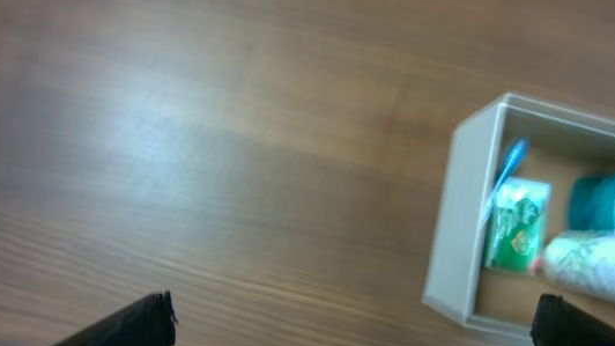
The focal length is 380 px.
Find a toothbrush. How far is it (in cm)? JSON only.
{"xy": [518, 151], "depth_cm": 40.8}
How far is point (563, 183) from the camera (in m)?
0.419
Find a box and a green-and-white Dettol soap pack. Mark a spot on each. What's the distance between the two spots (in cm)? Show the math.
Box: pixel (582, 144), depth ~ 37.4 cm
Green-and-white Dettol soap pack: pixel (515, 235), depth ~ 38.3 cm
Offset across the image ~ 11.3 cm
Depth offset = 38.3 - 37.4 = 0.9 cm
Total distance = sqrt(offset across the image**2 + depth offset**2) = sqrt(11.3**2 + 0.9**2) = 11.3 cm
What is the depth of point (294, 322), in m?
0.363
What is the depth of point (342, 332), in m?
0.368
